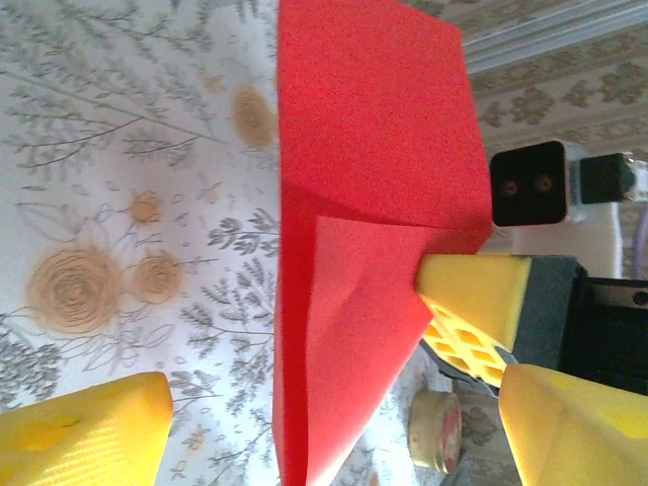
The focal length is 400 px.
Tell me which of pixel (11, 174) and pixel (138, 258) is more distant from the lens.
pixel (138, 258)

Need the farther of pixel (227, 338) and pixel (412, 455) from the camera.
pixel (412, 455)

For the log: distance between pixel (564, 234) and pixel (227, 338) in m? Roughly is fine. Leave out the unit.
0.20

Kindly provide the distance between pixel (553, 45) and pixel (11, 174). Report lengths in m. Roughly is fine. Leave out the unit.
0.78

